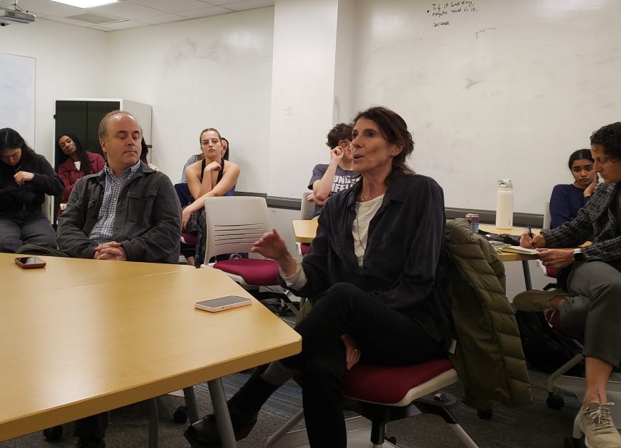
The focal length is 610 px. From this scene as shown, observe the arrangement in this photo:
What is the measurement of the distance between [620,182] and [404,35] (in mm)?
3061

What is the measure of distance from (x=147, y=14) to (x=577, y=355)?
581 cm

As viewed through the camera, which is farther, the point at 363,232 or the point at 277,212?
the point at 277,212

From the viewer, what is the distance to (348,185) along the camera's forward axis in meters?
4.29

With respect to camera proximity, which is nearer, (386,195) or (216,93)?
(386,195)

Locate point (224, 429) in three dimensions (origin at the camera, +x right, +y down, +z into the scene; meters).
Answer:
(-0.21, 0.51, 1.50)

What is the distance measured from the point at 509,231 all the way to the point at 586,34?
202 cm

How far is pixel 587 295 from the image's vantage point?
8.38ft

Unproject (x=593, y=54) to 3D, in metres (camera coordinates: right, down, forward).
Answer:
(2.06, -1.23, 4.51)

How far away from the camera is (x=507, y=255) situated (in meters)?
2.71

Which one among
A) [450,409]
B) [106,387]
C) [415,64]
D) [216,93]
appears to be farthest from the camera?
[216,93]

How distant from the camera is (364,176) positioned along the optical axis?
2315 mm

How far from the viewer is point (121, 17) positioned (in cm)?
701

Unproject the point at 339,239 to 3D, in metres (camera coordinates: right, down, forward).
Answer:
(0.11, 0.06, 2.21)

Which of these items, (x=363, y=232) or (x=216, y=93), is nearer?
(x=363, y=232)

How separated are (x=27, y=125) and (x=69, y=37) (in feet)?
4.07

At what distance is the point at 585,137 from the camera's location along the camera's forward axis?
4561 mm

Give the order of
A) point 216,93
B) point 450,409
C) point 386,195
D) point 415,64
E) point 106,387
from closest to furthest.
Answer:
point 106,387
point 386,195
point 450,409
point 415,64
point 216,93

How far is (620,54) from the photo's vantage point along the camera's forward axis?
4408 mm

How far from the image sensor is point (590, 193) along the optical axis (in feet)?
12.7

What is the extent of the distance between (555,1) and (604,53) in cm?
56

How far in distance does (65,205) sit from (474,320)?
2.12 m

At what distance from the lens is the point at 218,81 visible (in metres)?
6.84
